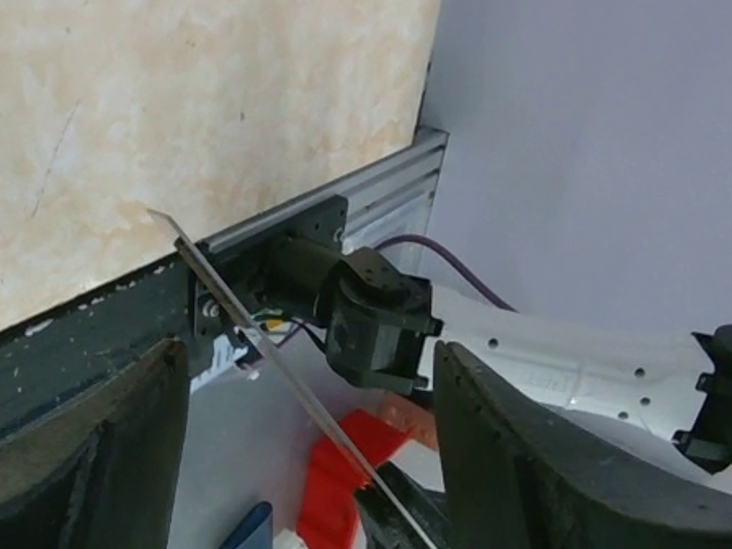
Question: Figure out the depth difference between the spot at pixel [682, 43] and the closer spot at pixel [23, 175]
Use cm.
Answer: About 30 centimeters.

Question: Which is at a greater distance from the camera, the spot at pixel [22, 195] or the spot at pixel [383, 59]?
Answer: The spot at pixel [383, 59].

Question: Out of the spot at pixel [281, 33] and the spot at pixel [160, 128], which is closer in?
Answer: The spot at pixel [160, 128].

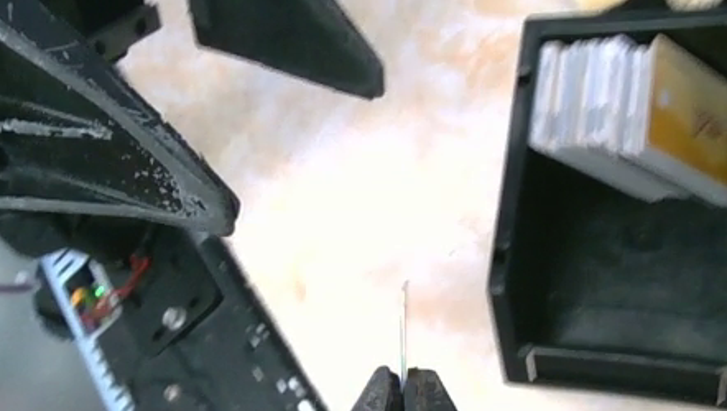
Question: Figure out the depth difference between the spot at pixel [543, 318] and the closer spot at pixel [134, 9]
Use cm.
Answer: About 11 centimeters.

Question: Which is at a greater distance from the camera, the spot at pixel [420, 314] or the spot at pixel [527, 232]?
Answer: The spot at pixel [420, 314].

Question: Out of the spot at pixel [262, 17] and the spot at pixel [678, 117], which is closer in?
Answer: The spot at pixel [262, 17].

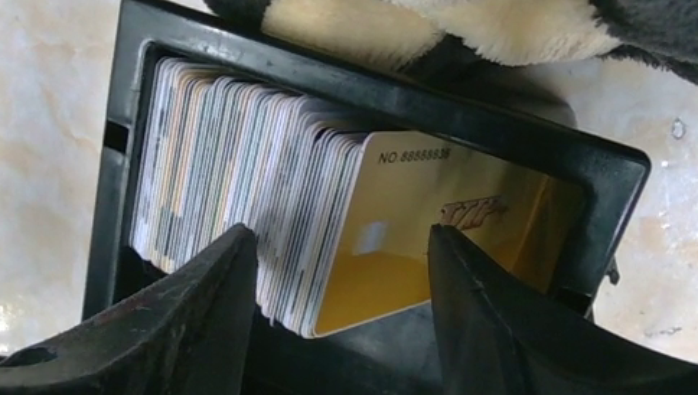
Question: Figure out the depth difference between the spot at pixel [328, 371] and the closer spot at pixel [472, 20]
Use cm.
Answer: About 13 centimeters.

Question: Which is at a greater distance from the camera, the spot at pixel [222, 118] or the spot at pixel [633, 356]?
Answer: The spot at pixel [222, 118].

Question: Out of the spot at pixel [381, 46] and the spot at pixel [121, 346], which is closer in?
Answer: The spot at pixel [121, 346].

